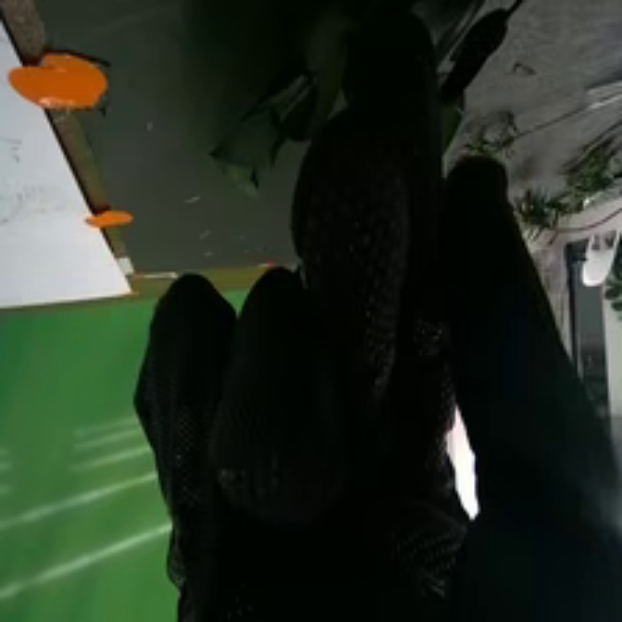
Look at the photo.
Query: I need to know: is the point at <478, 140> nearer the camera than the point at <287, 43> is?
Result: nope
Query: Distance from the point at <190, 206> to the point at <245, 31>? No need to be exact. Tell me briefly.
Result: Looks like 93 mm.
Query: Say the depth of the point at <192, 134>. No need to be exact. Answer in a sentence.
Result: The camera is 109 mm from the point at <192, 134>.
